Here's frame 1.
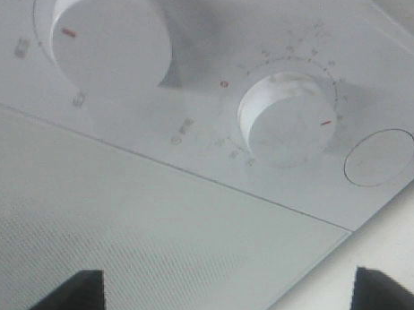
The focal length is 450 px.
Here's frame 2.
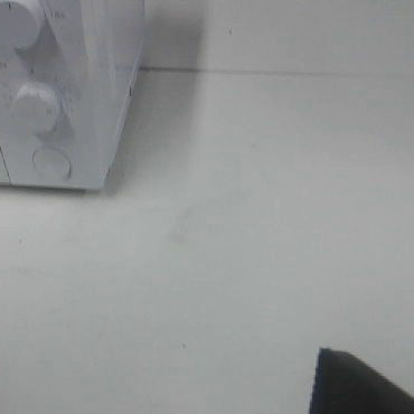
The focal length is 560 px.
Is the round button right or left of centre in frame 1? Right.
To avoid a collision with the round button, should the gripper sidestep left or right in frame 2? Right.
